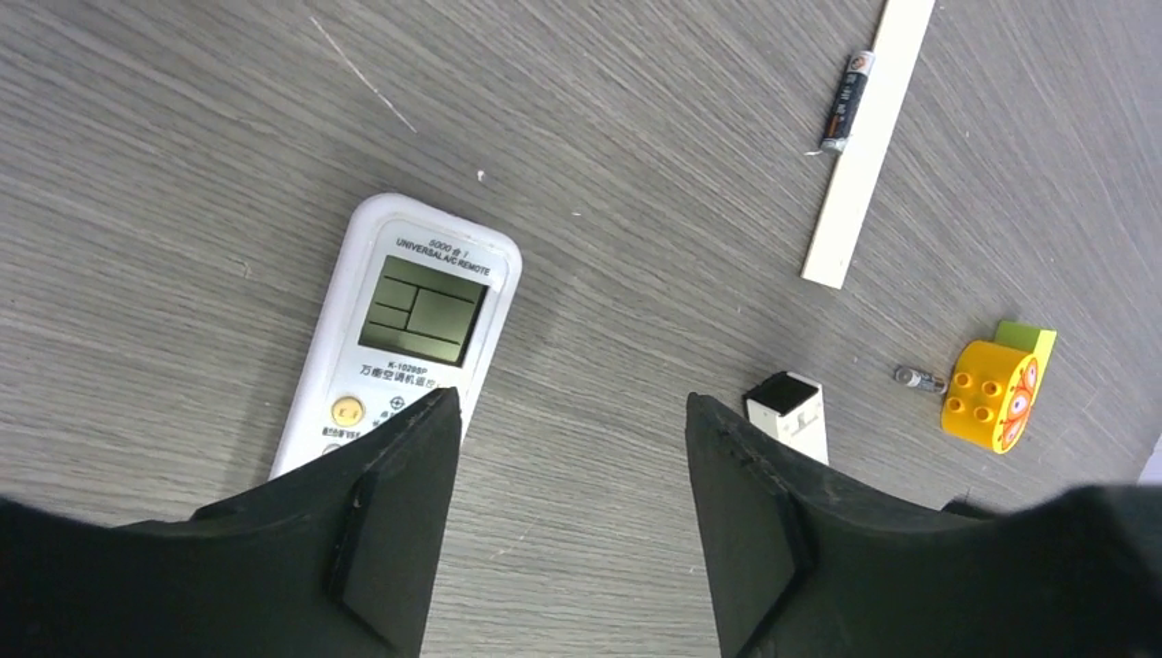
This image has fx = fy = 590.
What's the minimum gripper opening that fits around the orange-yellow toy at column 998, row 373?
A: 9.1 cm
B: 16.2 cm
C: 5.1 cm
C
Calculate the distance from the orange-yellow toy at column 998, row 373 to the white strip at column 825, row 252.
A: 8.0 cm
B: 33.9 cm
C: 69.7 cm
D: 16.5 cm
D
